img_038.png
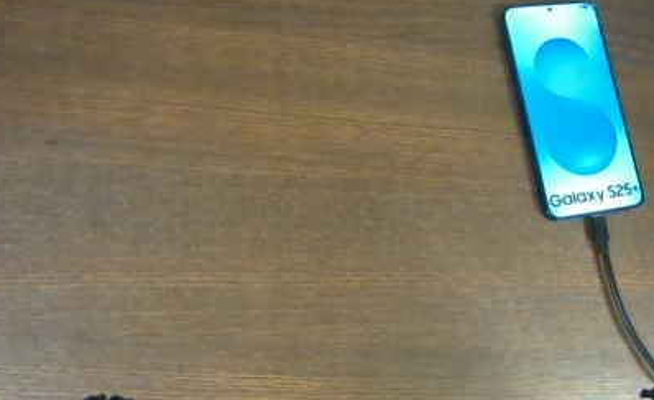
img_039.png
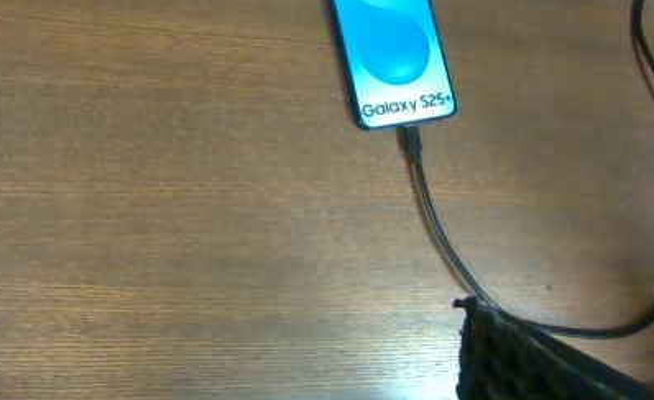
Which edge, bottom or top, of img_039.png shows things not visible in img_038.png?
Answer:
bottom
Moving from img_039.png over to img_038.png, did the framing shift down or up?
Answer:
up
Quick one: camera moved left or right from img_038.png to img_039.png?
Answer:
right
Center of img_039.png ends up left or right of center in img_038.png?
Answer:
right
